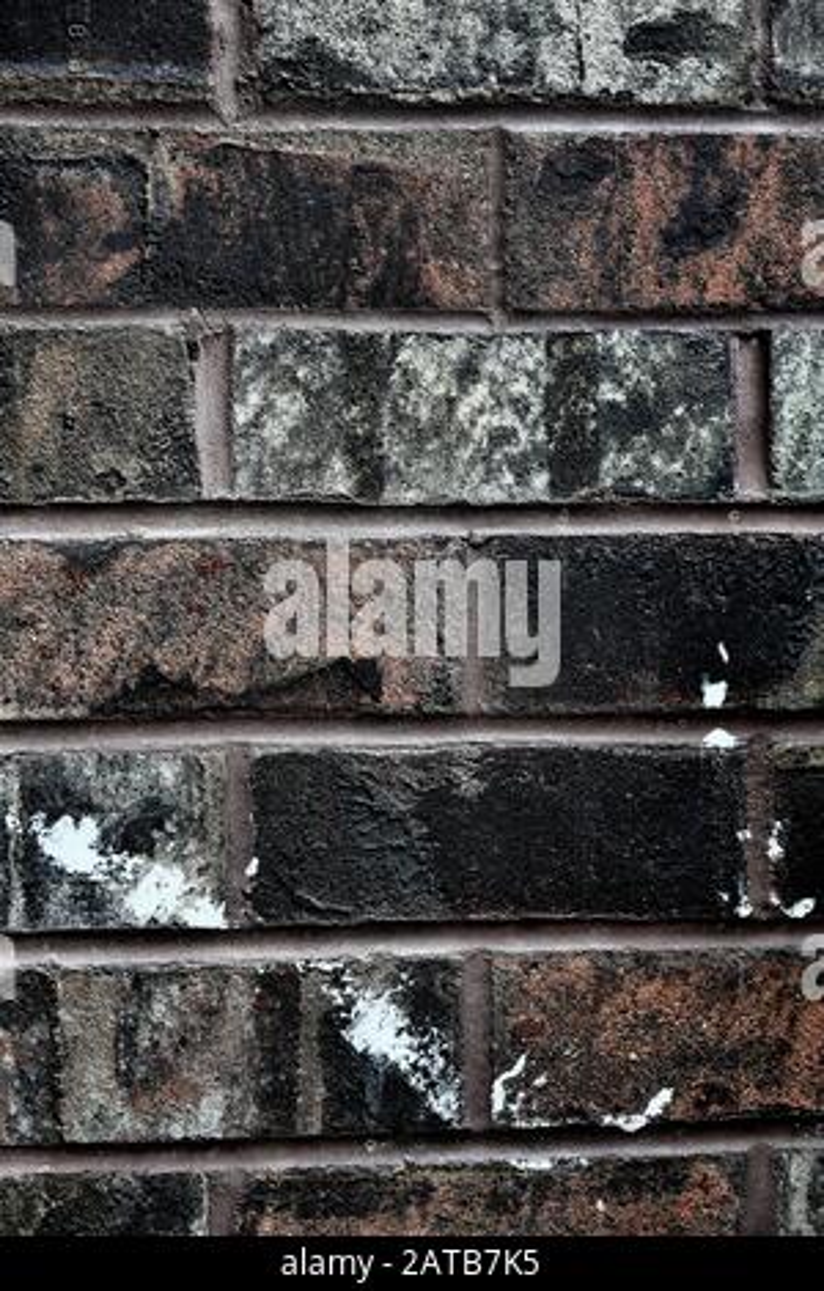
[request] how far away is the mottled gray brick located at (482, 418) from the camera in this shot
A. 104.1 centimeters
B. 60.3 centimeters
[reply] A.
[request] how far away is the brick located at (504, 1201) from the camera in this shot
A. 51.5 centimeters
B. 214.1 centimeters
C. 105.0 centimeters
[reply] C.
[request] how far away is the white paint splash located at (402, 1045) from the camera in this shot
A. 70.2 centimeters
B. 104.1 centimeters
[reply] B.
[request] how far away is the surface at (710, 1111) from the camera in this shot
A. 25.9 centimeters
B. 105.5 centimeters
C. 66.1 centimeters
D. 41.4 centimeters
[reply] B.
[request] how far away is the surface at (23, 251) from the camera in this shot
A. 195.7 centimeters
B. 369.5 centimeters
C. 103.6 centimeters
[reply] C.
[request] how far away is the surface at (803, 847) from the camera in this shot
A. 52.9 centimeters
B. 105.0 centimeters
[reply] B.
